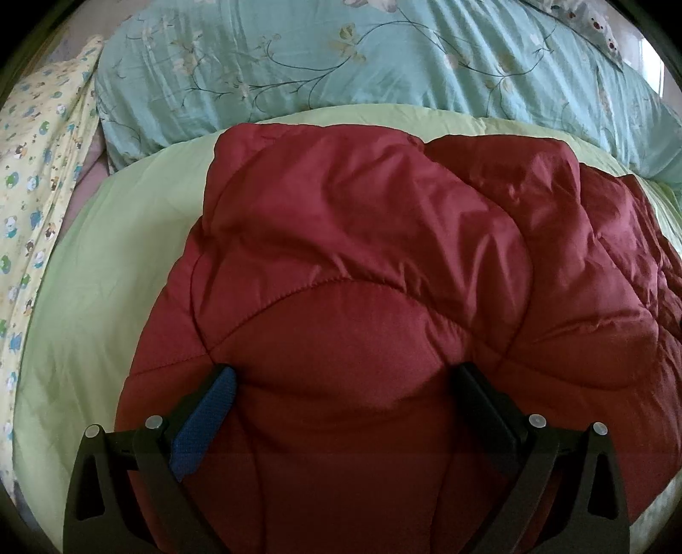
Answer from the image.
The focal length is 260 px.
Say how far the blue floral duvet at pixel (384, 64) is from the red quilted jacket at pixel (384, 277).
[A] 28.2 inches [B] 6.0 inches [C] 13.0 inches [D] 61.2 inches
[C]
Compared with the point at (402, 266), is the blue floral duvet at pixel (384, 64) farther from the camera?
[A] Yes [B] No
[A]
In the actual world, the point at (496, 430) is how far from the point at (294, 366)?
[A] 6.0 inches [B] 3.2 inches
[B]
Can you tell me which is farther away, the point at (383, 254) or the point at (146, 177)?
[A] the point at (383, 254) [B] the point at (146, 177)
[B]
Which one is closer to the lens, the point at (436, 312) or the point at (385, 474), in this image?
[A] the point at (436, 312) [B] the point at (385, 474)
[B]
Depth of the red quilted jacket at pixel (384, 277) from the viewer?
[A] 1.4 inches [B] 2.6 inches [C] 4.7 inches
[C]
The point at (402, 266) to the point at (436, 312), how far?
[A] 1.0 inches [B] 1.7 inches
[A]
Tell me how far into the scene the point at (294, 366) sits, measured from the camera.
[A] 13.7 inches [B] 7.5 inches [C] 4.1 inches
[C]
